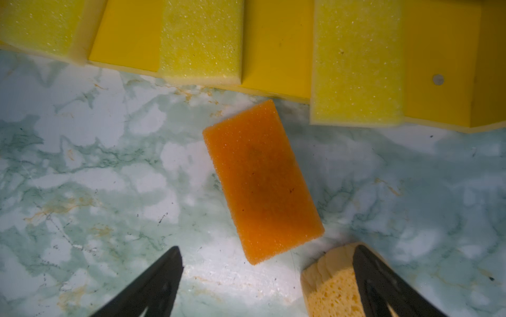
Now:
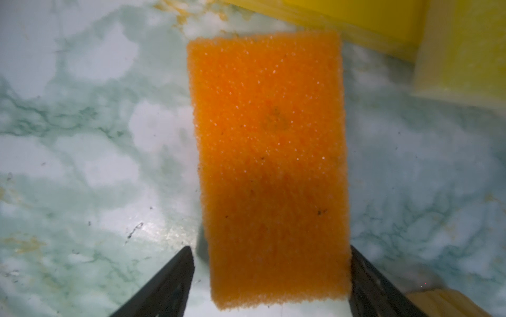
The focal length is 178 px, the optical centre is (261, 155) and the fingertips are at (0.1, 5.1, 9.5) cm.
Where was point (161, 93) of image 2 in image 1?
[178, 137]
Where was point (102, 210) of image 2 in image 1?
[145, 206]
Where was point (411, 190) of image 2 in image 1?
[326, 179]
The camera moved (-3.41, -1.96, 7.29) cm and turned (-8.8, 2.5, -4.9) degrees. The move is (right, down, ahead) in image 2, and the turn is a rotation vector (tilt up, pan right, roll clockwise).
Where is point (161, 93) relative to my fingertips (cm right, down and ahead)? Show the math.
Match in image 1: (178, 137)
Lens distortion: small
Corrected for the turn = (178, 137) rotated by (8.8, -2.5, 4.9) degrees = (169, 100)
Disparity in x = 169 - 161 = 8 px, too small to triangulate
Depth ≈ 9.9 cm
Right of the camera ≈ -5.6 cm
Down from the camera ≈ -3.3 cm
From the fingertips = (right, down, depth) - fingertips = (-5.6, -3.3, 9.9) - (0.1, 5.1, 9.5) = (-5.7, -8.4, 0.4) cm
Between the fingers? no
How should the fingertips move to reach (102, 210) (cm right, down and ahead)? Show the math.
Match in image 1: (145, 206)
Lens distortion: small
Corrected for the turn = (145, 206) rotated by (8.8, -2.5, 4.9) degrees = (134, 168)
Disparity in y = 168 - 210 = -42 px
Pixels from centre = 168 - 155 = 13 px
Depth = (focal length * move down - pixels from centre * move ahead) / disparity = (178 * (-1.96) - 13 * 7.29) / (-42) = (-348.88 - 94.77) / (-42) = -443.65 / (-42) = 10.6 cm
Right of the camera ≈ -9.6 cm
Down from the camera ≈ 3.1 cm
From the fingertips = (right, down, depth) - fingertips = (-9.6, 3.1, 10.6) - (0.1, 5.1, 9.5) = (-9.7, -2.0, 1.1) cm
Between the fingers? no
